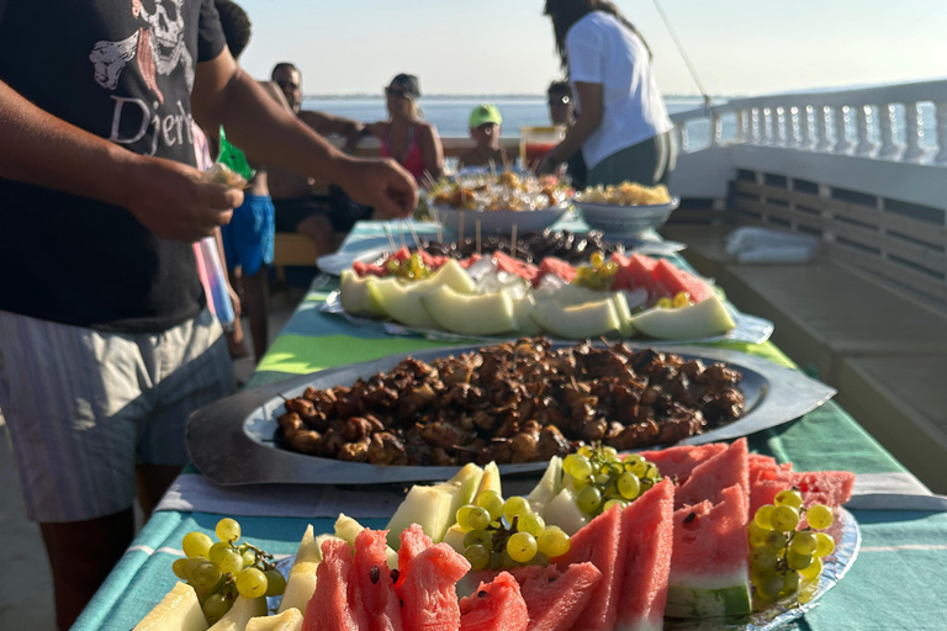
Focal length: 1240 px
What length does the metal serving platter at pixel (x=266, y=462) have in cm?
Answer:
In the real world, the longest dimension of the metal serving platter at pixel (x=266, y=462) is about 63.6 cm.
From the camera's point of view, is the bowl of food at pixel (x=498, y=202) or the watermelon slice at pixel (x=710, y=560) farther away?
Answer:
Seen from the camera, of the watermelon slice at pixel (x=710, y=560) and the bowl of food at pixel (x=498, y=202) the further one is the bowl of food.
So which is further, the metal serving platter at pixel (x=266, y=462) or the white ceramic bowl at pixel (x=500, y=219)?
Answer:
Of the metal serving platter at pixel (x=266, y=462) and the white ceramic bowl at pixel (x=500, y=219), the one with the larger depth is the white ceramic bowl.
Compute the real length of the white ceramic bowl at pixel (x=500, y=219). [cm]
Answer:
The maximum extent of the white ceramic bowl at pixel (x=500, y=219) is roughly 26.0 cm.
